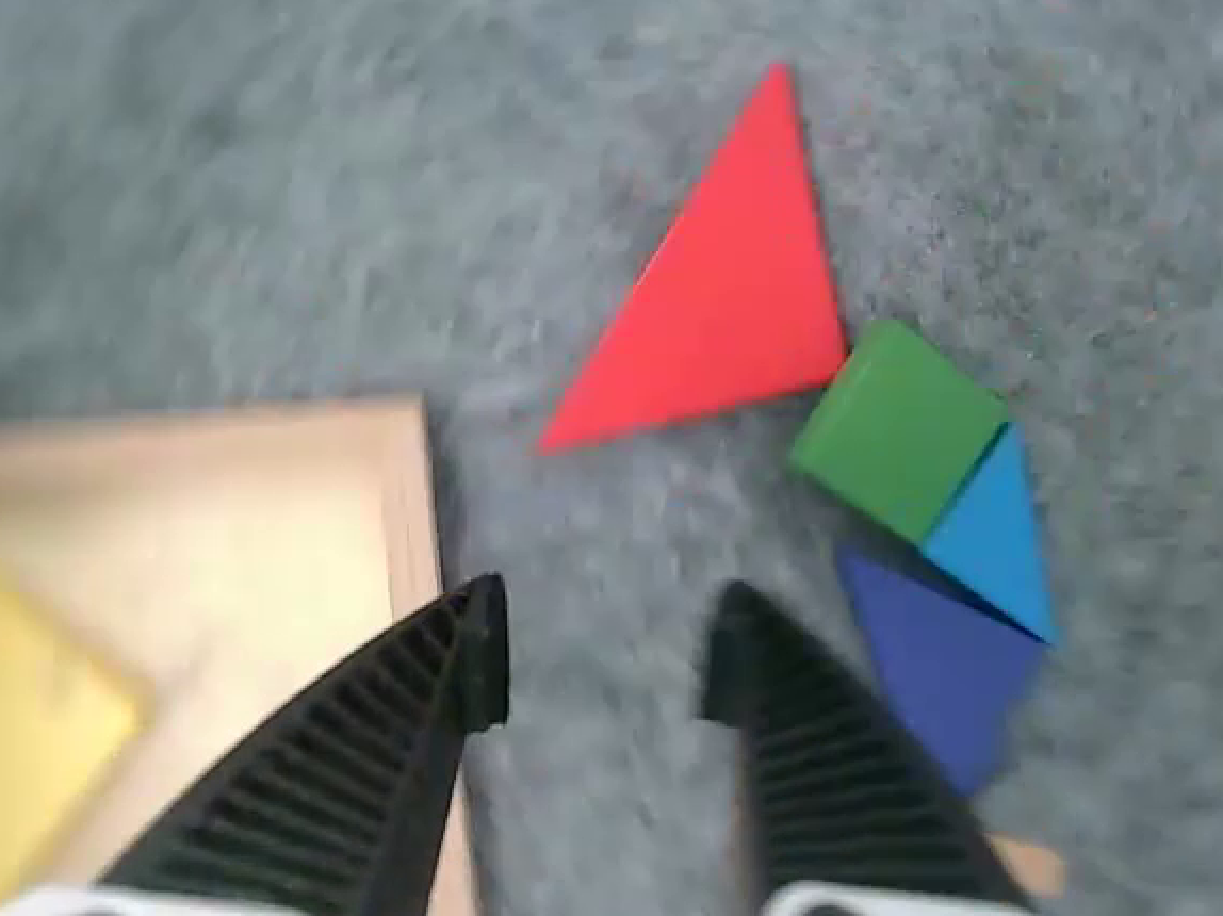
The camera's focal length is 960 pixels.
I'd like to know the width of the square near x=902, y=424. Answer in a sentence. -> The square near x=902, y=424 is approximately 34mm in width.
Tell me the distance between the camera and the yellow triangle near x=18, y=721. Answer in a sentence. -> The distance between the lens and the yellow triangle near x=18, y=721 is 199mm.
